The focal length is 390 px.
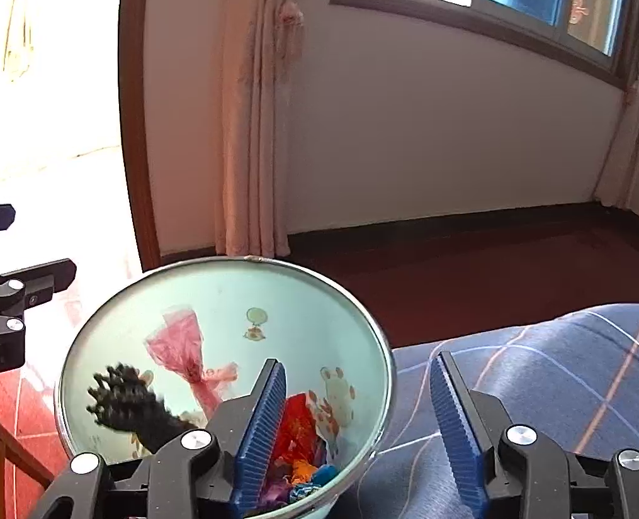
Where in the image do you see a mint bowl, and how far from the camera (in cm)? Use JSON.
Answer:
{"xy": [232, 295], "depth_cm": 32.5}

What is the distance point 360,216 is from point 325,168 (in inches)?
9.85

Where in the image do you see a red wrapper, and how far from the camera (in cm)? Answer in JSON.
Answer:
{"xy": [295, 431], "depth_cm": 31.6}

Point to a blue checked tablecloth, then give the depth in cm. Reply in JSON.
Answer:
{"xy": [578, 421], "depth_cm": 18.1}

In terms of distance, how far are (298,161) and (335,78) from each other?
273 mm

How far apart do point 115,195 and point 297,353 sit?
70.91 inches

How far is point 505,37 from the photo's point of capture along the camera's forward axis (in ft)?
3.776

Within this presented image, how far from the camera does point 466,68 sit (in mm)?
1176

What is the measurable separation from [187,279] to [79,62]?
94.92 inches

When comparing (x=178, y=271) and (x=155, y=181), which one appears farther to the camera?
(x=155, y=181)

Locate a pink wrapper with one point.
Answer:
[183,346]

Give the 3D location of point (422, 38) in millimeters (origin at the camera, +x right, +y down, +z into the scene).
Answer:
(310, -706, 1057)

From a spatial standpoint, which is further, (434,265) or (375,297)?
(434,265)

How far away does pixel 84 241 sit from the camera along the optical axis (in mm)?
1411

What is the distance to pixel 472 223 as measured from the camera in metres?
1.608

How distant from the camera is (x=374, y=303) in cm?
121.9

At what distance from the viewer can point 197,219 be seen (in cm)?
110.8

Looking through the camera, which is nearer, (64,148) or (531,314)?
(531,314)

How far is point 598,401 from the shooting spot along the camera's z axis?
192 millimetres

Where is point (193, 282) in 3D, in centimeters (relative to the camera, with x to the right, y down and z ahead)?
(-10.3, 1.8, 30.6)

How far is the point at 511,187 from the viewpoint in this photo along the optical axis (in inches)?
63.44
